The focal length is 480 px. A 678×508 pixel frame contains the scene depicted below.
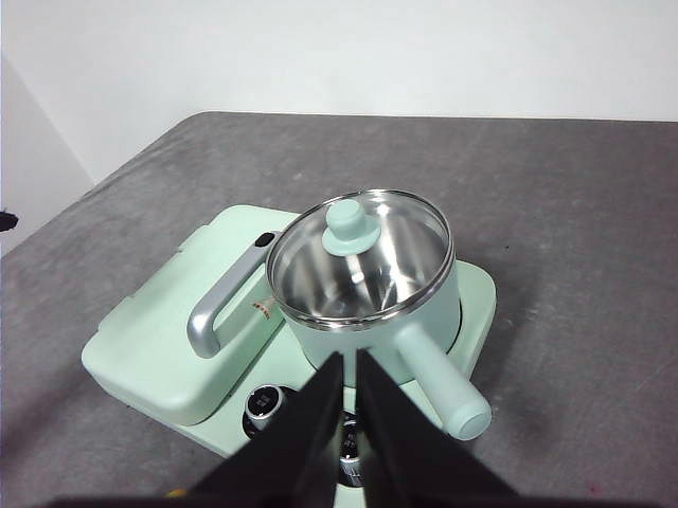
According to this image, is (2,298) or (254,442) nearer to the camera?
(254,442)

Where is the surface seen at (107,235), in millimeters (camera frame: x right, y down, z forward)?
(-391, -28, 782)

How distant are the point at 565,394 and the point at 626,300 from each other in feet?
0.405

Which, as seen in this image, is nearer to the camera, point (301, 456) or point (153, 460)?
point (301, 456)

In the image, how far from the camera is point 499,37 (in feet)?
2.245

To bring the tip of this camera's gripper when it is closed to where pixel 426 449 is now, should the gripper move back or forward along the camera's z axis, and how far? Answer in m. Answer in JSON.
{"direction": "back", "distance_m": 0.047}

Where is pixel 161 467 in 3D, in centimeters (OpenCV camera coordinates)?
(-17.4, 20.2, 45.0)

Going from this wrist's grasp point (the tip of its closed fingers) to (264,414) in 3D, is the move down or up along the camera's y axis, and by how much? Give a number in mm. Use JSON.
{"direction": "down", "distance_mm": 100}

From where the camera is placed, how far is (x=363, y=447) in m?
0.105

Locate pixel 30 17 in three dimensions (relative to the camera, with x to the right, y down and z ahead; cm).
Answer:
(-76.2, -56.6, 114.1)

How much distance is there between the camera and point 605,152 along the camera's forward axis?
631mm

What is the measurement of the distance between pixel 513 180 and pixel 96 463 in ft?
1.902

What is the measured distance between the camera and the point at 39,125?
54.23 inches

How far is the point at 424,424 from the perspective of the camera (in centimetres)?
8.4

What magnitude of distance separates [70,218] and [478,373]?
29.90 inches

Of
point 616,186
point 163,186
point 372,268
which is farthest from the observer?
point 163,186

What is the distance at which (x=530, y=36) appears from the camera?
0.663 metres

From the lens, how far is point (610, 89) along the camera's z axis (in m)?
0.659

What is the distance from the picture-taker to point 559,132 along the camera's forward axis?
0.689 metres

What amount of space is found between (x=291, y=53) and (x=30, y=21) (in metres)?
0.749

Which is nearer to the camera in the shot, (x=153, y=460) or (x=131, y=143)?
(x=153, y=460)

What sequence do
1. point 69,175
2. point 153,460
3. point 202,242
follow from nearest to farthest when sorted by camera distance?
point 153,460
point 202,242
point 69,175

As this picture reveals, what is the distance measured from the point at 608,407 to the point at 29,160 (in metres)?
1.530

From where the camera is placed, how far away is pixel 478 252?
1.824ft

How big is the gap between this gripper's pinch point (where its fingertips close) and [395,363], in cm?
25.6

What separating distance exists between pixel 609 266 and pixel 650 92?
0.975 feet

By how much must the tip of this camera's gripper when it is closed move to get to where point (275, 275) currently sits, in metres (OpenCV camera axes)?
(-0.061, -0.010, 0.274)
